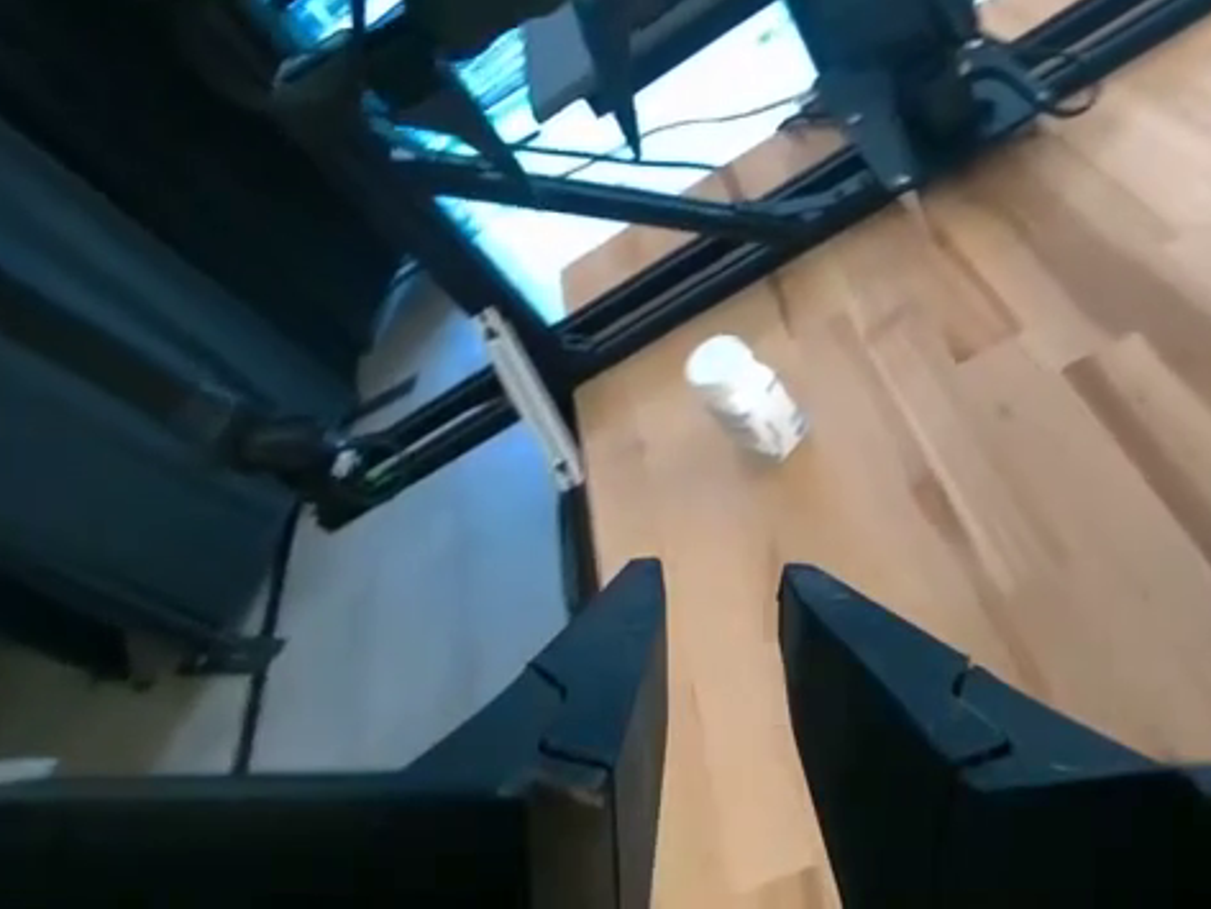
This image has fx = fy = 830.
Input: longest dimension the white bottle
[A] 9.2 centimetres
[B] 5.3 centimetres
Output: [A]
Input: Could you tell me the width of the white bottle?
[A] 9.9 centimetres
[B] 4.4 centimetres
[C] 14.8 centimetres
[D] 6.6 centimetres
Output: [B]
Input: Can you tell how far the white bottle is from the camera?
[A] 30.6 centimetres
[B] 139.9 centimetres
[C] 50.8 centimetres
[D] 84.3 centimetres
Output: [C]
